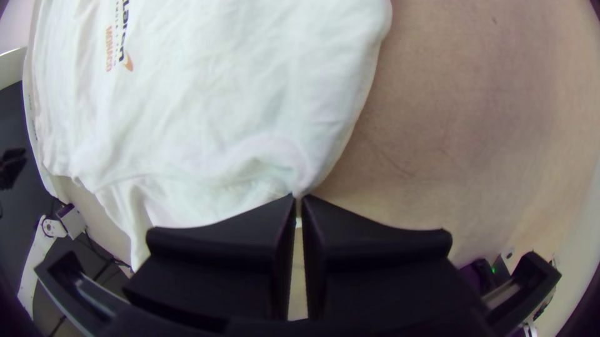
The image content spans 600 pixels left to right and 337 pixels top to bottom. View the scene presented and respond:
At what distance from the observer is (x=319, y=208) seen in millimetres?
75

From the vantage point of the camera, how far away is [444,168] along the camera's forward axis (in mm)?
97

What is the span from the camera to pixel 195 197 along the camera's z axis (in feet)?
0.41

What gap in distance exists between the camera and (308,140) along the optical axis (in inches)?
3.77

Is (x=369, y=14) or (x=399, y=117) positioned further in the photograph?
(x=399, y=117)

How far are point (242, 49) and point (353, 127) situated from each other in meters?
0.06

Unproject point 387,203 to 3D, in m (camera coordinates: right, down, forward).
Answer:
(0.049, 0.034, 0.110)

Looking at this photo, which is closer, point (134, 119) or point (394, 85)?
point (394, 85)

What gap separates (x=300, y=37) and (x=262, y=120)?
0.04 metres

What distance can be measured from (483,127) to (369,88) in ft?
0.23

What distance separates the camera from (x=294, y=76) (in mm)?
89

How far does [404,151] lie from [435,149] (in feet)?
0.06

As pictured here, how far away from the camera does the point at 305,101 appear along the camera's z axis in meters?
0.09

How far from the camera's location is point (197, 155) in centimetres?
11.2

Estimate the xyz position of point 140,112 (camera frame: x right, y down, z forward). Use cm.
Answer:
(-10.4, -2.0, 11.0)

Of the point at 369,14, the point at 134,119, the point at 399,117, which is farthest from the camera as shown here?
the point at 134,119

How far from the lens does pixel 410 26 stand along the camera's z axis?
3.00 inches

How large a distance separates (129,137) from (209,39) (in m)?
0.10

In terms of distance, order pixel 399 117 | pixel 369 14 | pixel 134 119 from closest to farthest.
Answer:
pixel 369 14
pixel 399 117
pixel 134 119

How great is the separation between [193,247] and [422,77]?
10.5 cm

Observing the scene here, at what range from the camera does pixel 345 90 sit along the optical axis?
0.09 m

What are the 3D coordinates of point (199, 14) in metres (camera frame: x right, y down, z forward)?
(-0.053, -0.067, 0.088)

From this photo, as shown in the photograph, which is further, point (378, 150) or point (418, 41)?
point (378, 150)
